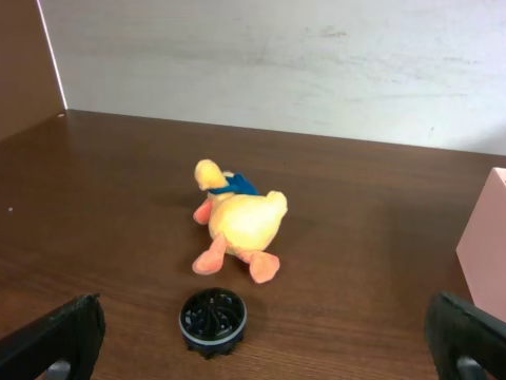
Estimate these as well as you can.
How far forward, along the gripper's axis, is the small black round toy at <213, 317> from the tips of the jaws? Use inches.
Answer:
4.7 in.
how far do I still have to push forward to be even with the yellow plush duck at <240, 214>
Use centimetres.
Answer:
20.9 cm.
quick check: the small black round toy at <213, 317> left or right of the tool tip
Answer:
Left.
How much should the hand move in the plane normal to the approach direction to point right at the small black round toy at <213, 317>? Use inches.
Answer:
Left by 1.6 in, down by 5.0 in.
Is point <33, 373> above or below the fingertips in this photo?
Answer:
Below.
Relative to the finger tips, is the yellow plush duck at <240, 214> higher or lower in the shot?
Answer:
Higher.
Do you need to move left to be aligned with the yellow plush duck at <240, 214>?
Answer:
Yes.
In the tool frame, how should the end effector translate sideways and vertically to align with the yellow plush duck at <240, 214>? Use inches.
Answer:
Left by 1.0 in, down by 3.5 in.
